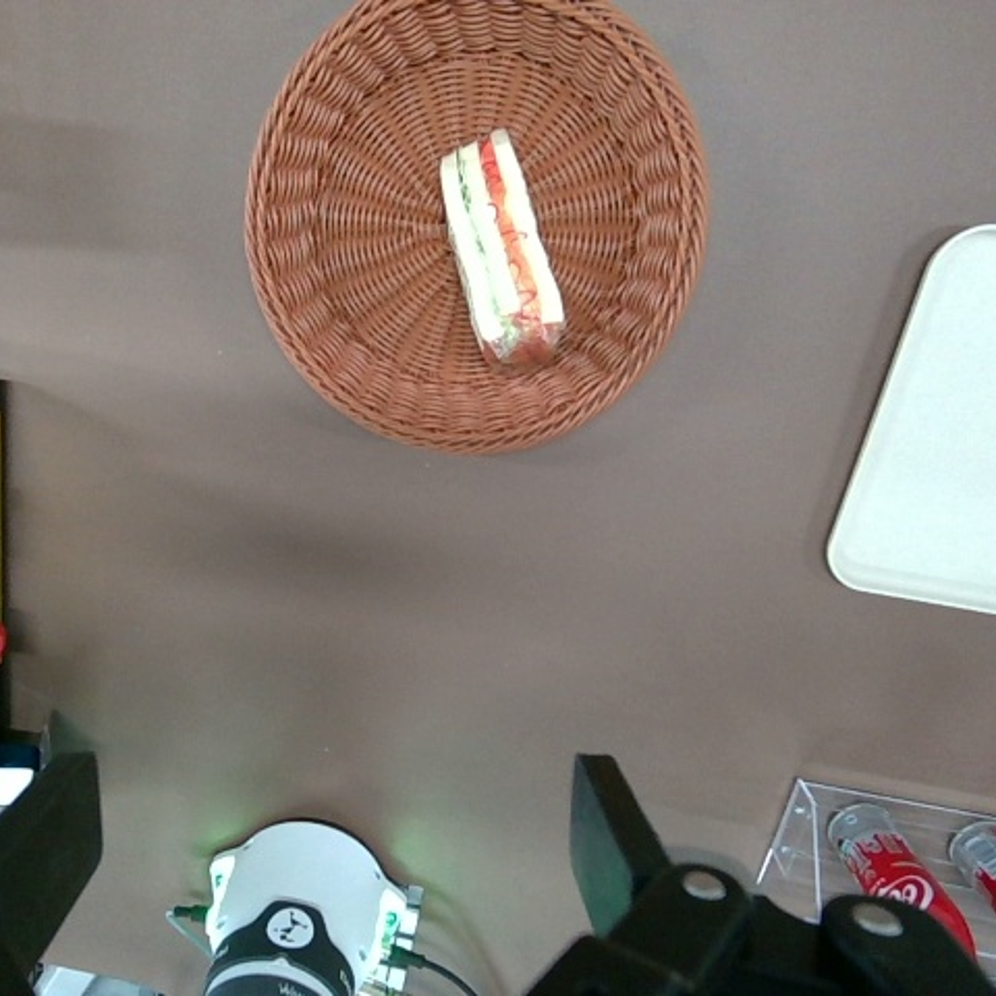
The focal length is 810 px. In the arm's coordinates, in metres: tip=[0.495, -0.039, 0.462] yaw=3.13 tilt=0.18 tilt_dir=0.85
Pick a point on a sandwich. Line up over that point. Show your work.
Sandwich: pixel (501, 247)
Spot straight below the gripper: (453, 401)
Error right in the picture ~ 0.031 m
Error up in the picture ~ 0.103 m
Picture right, in the arm's axes = (cos(yaw), sin(yaw)) = (cos(3.13), sin(3.13)) = (-1.000, 0.012)
Picture up, in the arm's axes = (-sin(yaw), cos(yaw)) = (-0.012, -1.000)
Move = error right * picture right + error up * picture up = 0.031 * (-1.000, 0.012) + 0.103 * (-0.012, -1.000) = (-0.032, -0.103) m
Goal = tip + move = (0.495, -0.039) + (-0.032, -0.103) = (0.463, -0.142) m
Length of the move = sqrt((-0.032)**2 + (-0.103)**2) = 0.108 m
Already lined up (within 0.02 m)? 0.108 >= 0.02, so no
